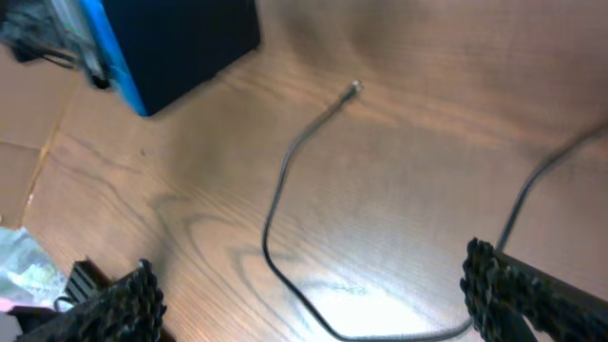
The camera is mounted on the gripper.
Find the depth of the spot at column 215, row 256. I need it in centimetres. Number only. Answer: 43.1
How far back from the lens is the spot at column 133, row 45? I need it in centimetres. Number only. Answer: 17.1
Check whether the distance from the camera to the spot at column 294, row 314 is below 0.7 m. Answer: yes
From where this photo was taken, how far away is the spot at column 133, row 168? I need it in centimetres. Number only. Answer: 57.4
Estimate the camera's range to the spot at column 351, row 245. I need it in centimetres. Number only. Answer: 33.5
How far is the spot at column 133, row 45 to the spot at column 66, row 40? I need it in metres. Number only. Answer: 0.102
